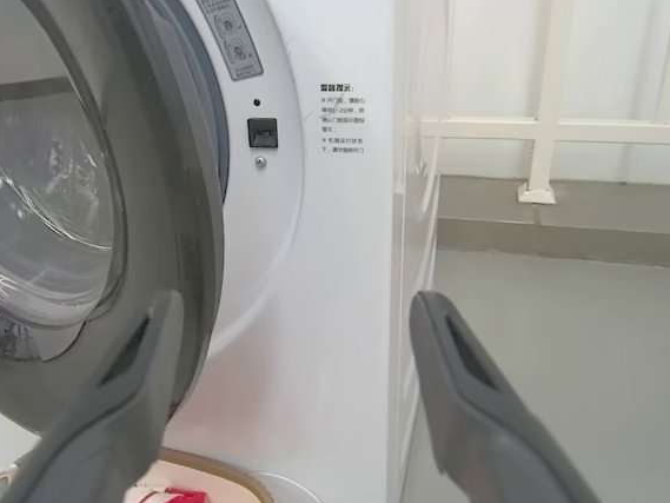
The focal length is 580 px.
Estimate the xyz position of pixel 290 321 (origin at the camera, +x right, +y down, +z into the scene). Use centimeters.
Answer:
(-3.6, 5.6, 46.6)

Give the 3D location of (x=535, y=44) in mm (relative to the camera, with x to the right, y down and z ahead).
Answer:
(393, -409, 1141)

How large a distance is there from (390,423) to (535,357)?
0.504 m

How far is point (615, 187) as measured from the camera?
1302 millimetres

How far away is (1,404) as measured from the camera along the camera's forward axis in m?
0.527

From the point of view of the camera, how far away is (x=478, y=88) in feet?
3.942

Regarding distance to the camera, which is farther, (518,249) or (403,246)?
(518,249)

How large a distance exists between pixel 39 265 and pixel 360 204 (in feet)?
1.089

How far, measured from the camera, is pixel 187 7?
0.384 m

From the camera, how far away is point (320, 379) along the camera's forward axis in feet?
1.594

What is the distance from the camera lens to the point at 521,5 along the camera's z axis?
1111mm

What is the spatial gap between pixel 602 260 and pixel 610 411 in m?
0.439

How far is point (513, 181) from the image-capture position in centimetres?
129.9

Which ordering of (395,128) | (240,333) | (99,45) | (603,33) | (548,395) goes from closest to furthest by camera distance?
(99,45)
(395,128)
(240,333)
(548,395)
(603,33)

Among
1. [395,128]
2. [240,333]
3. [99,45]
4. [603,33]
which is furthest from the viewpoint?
[603,33]

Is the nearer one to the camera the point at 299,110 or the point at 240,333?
the point at 299,110

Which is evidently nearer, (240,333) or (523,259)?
(240,333)

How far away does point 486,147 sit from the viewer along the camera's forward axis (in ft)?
4.178

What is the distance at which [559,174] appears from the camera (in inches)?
51.96

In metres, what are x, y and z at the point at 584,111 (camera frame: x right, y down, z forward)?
(0.510, -0.289, 1.207)

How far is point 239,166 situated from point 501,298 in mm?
770

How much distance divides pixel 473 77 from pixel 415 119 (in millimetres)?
832

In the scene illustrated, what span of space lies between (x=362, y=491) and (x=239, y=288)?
0.709 feet
